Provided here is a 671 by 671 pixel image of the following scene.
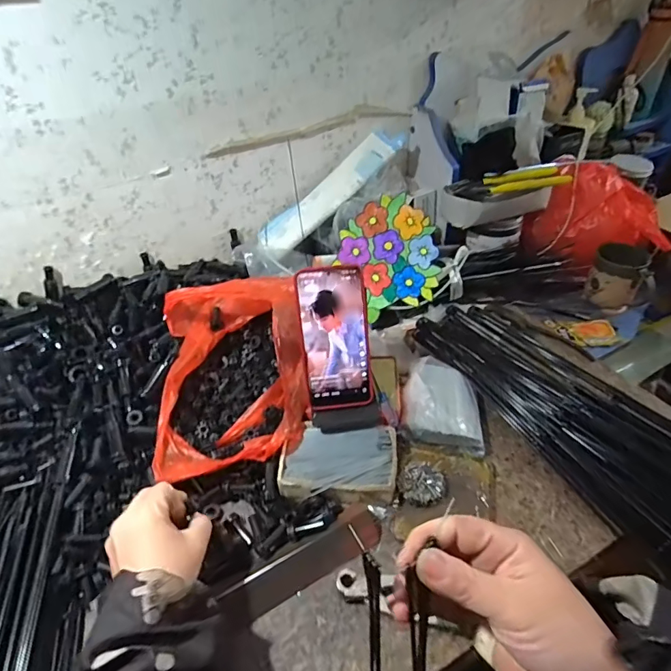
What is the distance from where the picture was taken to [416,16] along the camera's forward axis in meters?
0.758

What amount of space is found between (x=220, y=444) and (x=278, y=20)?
607mm

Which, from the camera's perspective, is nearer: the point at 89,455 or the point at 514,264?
the point at 89,455

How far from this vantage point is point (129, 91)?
613 mm

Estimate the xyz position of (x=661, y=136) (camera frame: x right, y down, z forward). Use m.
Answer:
(0.870, -0.530, 1.208)

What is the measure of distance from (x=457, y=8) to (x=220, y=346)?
709 mm

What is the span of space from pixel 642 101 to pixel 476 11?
56.8 centimetres

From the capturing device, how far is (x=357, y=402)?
539mm

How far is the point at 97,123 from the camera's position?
615 mm

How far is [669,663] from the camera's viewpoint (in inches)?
8.20

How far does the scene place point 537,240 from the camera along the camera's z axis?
33.47 inches

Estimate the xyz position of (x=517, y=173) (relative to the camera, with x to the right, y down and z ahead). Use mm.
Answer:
(319, -283, 793)

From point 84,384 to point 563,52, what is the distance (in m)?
1.093

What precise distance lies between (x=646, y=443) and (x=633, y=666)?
36.8cm

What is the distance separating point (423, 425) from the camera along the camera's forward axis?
53.1 centimetres

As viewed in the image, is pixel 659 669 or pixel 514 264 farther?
pixel 514 264

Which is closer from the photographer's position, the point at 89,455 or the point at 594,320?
the point at 89,455

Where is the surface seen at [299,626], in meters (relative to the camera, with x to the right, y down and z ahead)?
(-0.033, 0.265, 0.412)

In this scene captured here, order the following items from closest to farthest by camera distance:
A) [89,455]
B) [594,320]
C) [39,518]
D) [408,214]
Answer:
[39,518]
[89,455]
[408,214]
[594,320]

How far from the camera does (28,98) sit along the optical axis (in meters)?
0.567

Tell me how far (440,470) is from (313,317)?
0.739 ft

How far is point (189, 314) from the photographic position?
2.092 feet

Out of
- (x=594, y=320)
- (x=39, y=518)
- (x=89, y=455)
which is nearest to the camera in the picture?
(x=39, y=518)
